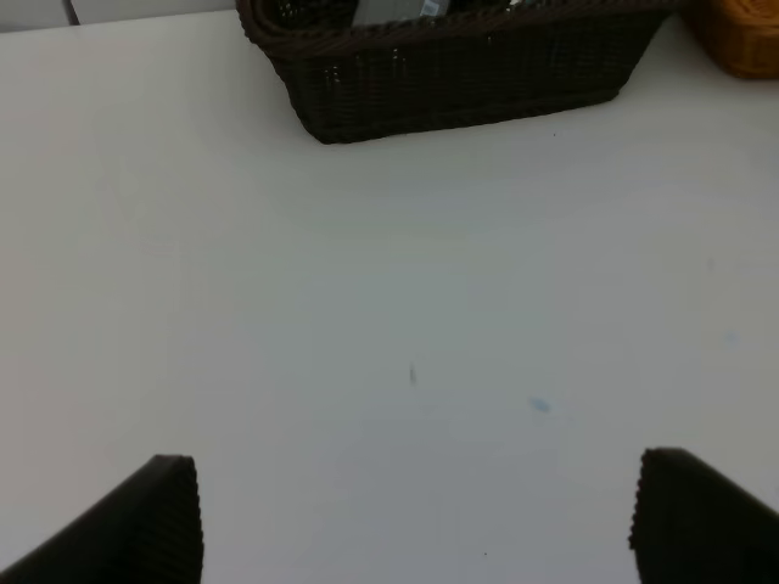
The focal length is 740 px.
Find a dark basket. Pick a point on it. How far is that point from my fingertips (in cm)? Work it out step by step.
Where the fingertips would meet: at (416, 476), depth ~ 12.4 cm
Dark basket: at (463, 72), depth ~ 51.4 cm
Ahead = object depth - fingertip depth = 51.4 - 12.4 = 39.0 cm
Right of the fingertips ~ 4.3 cm
Down from the fingertips ~ -18.6 cm
Straight-line distance = sqrt(ahead**2 + right**2 + down**2) = sqrt(39.0**2 + 4.3**2 + (-18.6)**2) = 43.4 cm
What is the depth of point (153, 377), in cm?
43.8
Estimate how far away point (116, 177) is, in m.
0.55
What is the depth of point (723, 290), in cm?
48.0
